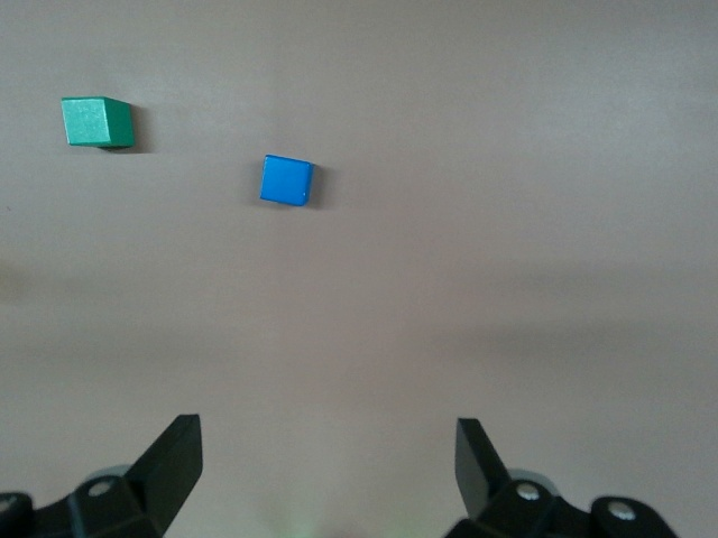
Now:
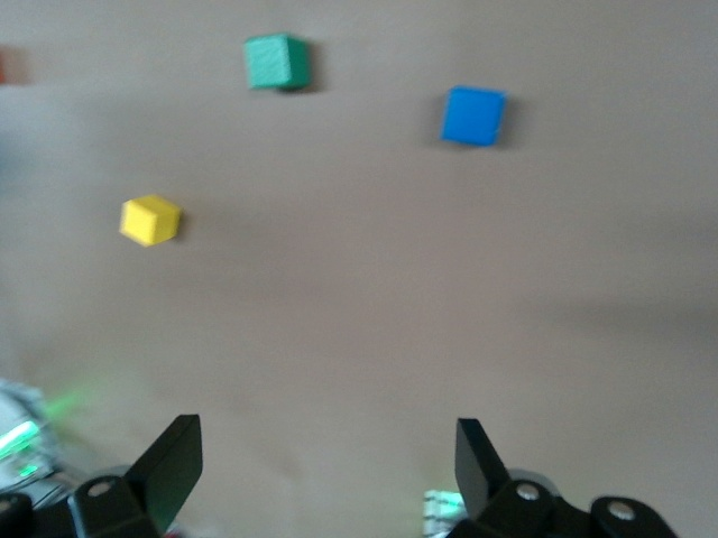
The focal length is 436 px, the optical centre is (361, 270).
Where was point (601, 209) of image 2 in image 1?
[398, 258]
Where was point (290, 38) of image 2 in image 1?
[111, 101]
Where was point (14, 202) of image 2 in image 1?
out of view
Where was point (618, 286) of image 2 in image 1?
[418, 321]
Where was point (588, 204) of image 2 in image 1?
[387, 254]
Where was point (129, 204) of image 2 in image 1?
out of view
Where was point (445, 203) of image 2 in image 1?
[270, 256]
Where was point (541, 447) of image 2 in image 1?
[373, 476]
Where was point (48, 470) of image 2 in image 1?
out of view
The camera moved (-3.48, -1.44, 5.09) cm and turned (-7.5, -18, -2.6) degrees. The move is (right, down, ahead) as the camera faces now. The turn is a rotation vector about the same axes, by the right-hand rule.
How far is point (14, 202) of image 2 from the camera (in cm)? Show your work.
In image 1: out of view, so can't triangulate
Depth: about 71.9 cm
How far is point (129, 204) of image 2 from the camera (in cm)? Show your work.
In image 1: out of view, so can't triangulate
Depth: about 57.9 cm
